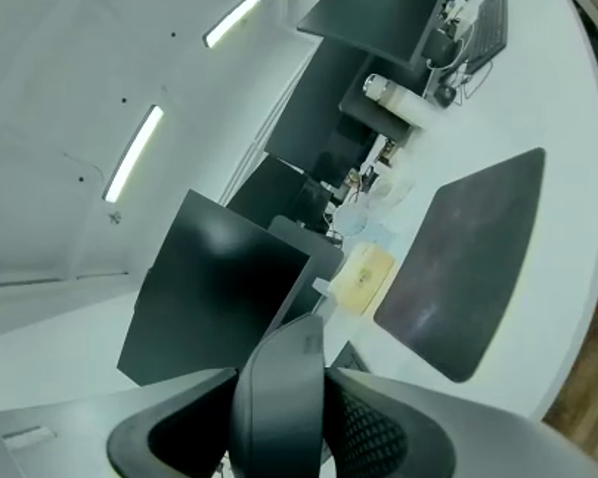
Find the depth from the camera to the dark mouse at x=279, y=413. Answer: about 7cm
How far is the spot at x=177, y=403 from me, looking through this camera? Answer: about 5cm
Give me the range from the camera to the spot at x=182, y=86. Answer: about 271cm
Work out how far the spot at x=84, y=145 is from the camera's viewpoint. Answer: about 181cm
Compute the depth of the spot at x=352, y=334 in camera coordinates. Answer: about 37cm
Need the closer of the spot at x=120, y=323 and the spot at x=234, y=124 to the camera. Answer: the spot at x=120, y=323
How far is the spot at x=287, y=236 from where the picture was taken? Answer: about 63cm
